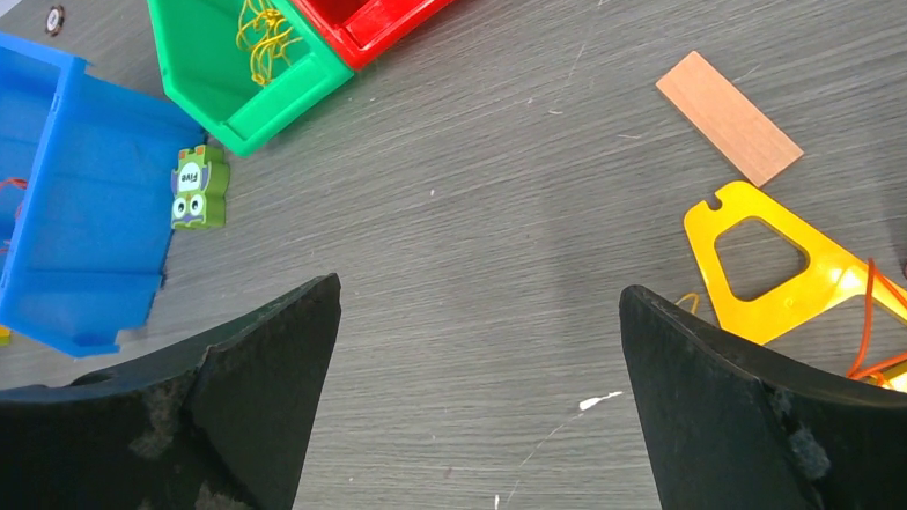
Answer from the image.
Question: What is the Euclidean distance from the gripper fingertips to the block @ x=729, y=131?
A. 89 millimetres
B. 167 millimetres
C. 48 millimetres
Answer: B

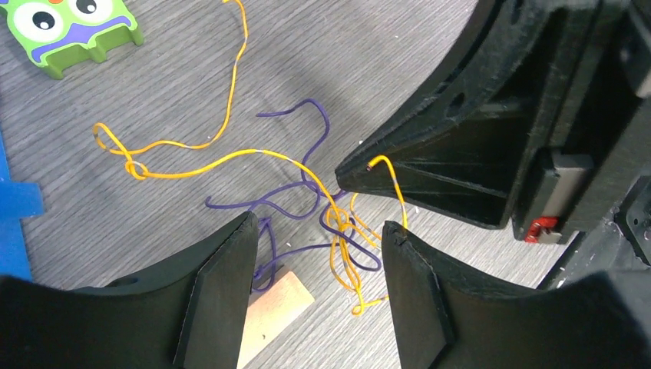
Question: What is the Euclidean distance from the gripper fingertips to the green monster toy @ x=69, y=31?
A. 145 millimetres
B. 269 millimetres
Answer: A

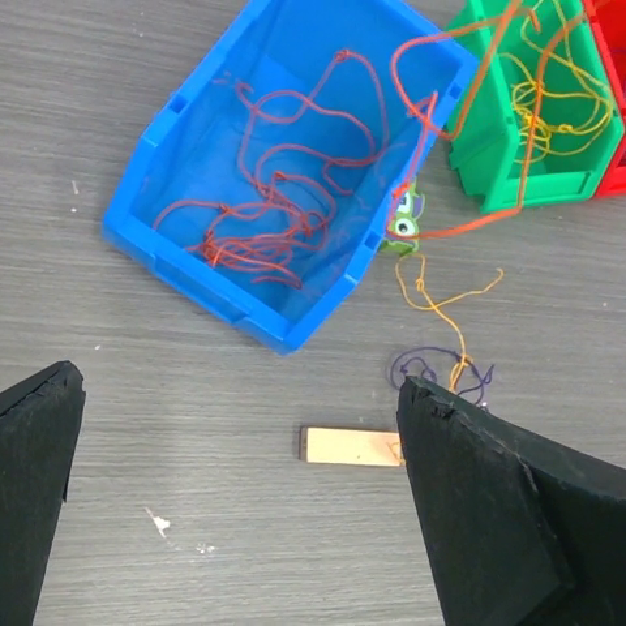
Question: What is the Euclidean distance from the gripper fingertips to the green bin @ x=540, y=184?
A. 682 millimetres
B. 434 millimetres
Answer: B

